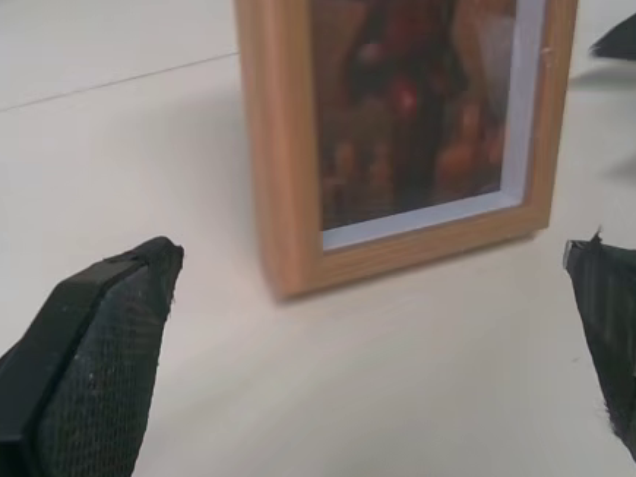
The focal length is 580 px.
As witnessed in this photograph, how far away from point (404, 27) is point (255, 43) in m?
0.05

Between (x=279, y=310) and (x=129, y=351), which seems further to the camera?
(x=279, y=310)

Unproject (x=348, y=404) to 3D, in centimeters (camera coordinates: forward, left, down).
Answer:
(19.1, -1.0, 5.4)

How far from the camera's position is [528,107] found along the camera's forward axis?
0.21m

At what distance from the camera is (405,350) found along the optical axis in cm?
20.7

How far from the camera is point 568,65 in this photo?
0.678 ft

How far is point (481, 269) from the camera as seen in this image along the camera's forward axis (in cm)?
23.7

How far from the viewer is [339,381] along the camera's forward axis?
0.644ft

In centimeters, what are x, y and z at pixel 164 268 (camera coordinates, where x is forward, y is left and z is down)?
(9.9, 2.6, 0.5)

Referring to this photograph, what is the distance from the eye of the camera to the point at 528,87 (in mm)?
207

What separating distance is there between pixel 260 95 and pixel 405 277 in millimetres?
94

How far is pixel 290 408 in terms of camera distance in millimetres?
188

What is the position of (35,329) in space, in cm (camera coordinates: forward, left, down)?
(6.9, 3.3, 1.1)

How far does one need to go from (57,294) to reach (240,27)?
12.9cm

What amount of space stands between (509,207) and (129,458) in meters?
0.18

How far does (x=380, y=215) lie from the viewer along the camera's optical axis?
0.21 m

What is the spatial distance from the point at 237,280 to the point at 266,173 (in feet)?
0.16

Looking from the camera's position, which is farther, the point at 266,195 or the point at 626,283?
the point at 266,195

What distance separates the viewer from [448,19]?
0.619 ft

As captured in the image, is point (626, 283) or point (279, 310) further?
point (279, 310)
